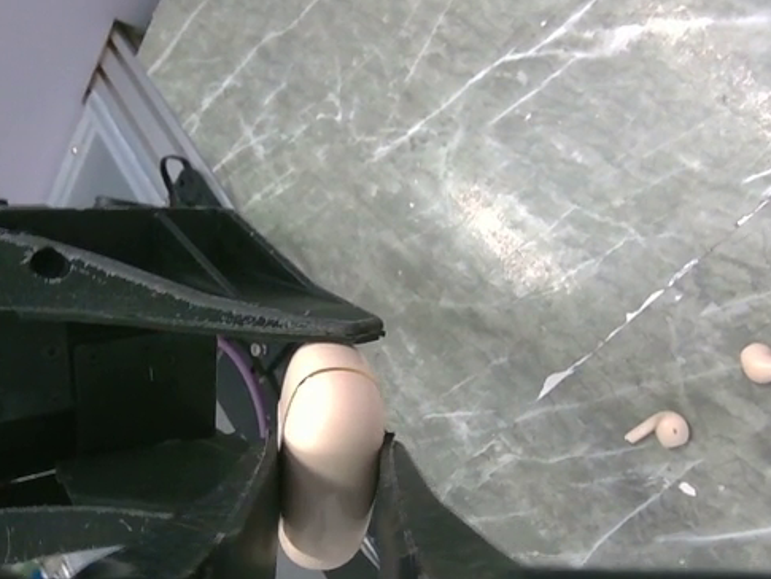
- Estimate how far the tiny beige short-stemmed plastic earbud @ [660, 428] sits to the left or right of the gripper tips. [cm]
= right: 15.8
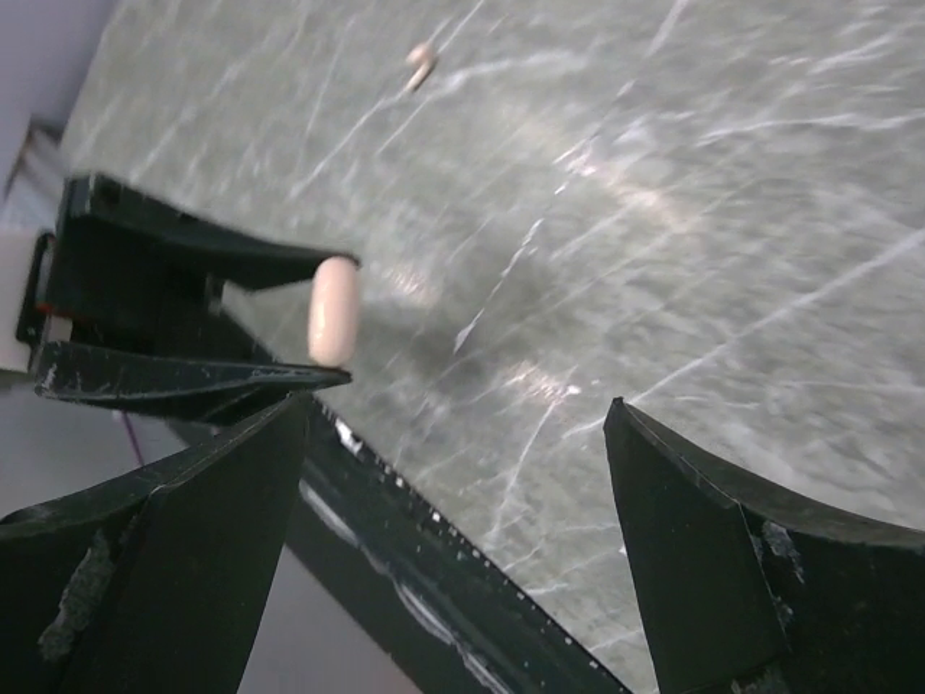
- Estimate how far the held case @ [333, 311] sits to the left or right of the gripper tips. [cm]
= left: 6.0
